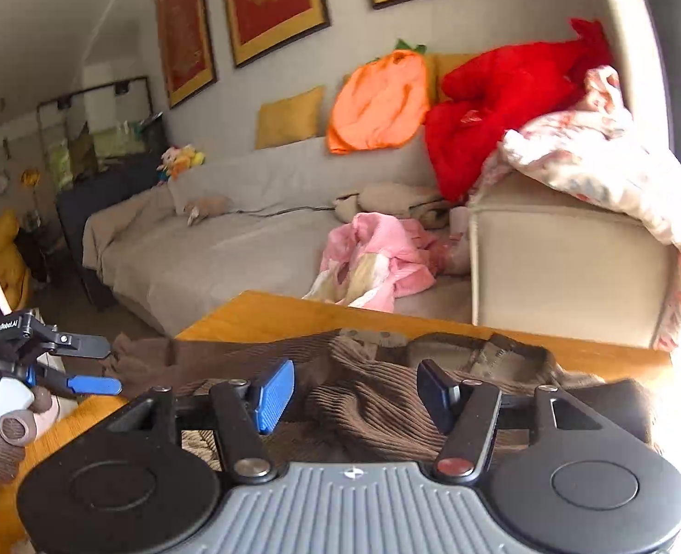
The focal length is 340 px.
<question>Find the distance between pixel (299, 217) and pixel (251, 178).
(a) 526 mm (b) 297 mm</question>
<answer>(a)</answer>
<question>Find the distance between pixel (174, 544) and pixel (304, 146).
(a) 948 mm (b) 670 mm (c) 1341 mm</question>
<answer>(c)</answer>
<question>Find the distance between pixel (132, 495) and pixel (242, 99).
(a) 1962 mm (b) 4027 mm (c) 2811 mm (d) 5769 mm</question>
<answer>(a)</answer>
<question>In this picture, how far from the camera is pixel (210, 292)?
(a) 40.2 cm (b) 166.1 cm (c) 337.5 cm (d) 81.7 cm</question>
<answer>(d)</answer>
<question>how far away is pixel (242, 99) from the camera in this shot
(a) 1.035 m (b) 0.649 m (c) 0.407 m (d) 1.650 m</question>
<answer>(d)</answer>
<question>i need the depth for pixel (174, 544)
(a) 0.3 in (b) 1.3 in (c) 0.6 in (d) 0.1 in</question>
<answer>(b)</answer>
